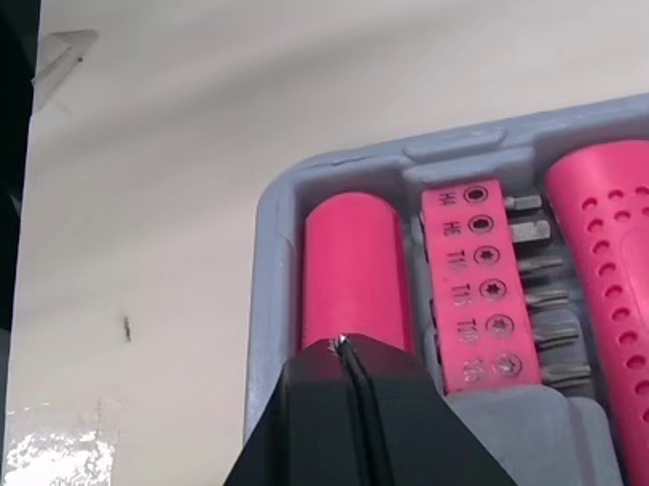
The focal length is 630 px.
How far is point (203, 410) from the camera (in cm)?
13.9
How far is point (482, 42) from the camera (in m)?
0.179
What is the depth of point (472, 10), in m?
0.186
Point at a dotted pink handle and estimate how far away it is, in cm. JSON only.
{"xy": [643, 297], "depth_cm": 10.9}
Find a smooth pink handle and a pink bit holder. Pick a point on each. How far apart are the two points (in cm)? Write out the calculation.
Smooth pink handle: at (356, 273), depth ≈ 12.5 cm
Pink bit holder: at (483, 289), depth ≈ 12.1 cm
Offset in the image plane ≈ 2.5 cm
Depth offset = 12.5 - 12.1 = 0.4 cm
Distance = sqrt(offset in the image plane^2 + depth offset^2) = sqrt(2.5^2 + 0.4^2) = 2.5 cm
